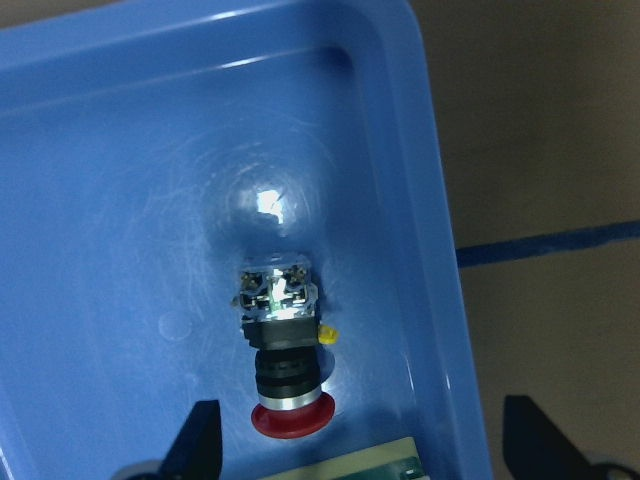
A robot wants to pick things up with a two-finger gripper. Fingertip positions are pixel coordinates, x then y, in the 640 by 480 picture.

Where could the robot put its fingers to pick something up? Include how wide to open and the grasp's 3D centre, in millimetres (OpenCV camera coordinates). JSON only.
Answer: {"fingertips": [[227, 338], [357, 330]], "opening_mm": 62, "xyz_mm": [-14, 44, 220]}

